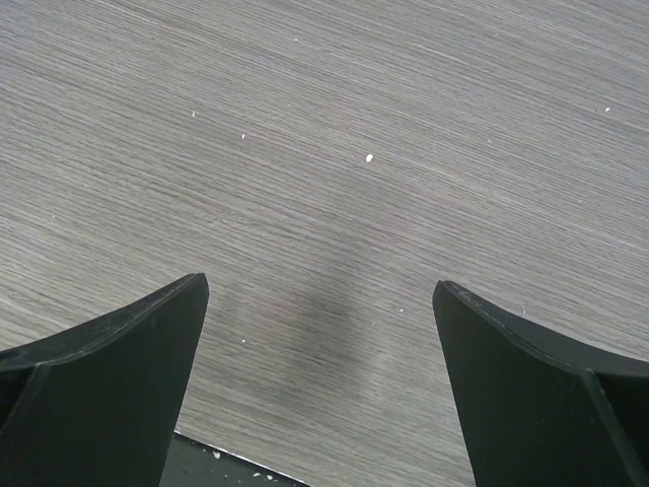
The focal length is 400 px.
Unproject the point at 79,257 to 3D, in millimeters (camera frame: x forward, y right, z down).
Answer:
(227, -142, 8)

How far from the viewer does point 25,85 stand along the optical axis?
0.24 m

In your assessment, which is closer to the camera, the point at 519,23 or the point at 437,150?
the point at 437,150

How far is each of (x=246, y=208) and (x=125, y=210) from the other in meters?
0.07

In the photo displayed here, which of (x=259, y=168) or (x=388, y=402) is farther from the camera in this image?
(x=259, y=168)

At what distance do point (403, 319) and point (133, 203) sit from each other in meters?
0.17

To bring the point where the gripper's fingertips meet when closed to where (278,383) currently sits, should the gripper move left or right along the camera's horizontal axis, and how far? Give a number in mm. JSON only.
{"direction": "left", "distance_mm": 24}

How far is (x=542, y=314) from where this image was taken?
0.24 m

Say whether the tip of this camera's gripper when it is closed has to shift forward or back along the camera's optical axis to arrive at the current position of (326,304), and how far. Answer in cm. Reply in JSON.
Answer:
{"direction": "forward", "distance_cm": 8.2}

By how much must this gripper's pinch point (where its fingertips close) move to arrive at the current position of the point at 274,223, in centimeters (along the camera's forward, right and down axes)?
(8.9, -2.8, -3.0)

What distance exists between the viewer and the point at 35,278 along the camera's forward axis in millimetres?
223

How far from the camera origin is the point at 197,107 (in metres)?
0.25

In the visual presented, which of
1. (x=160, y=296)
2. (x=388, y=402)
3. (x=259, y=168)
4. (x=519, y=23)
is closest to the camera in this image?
(x=160, y=296)

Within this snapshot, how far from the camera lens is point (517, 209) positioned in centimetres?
25.1

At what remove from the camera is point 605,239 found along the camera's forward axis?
0.25 metres

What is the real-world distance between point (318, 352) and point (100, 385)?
154 mm

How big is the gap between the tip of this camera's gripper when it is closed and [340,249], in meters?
0.09

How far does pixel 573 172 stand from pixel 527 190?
0.116 feet

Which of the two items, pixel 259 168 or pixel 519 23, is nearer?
pixel 259 168

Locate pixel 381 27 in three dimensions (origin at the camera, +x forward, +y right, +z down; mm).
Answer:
(271, 38, -148)

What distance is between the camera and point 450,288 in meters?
0.13

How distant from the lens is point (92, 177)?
0.24 meters

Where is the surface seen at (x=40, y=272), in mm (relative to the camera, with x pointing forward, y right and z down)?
(224, -163, 17)

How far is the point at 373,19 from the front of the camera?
0.27 metres

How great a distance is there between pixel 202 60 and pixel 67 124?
9.2cm

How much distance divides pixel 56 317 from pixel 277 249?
0.422 feet

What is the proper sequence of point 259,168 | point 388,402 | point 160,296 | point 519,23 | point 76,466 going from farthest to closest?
point 519,23 → point 259,168 → point 388,402 → point 160,296 → point 76,466
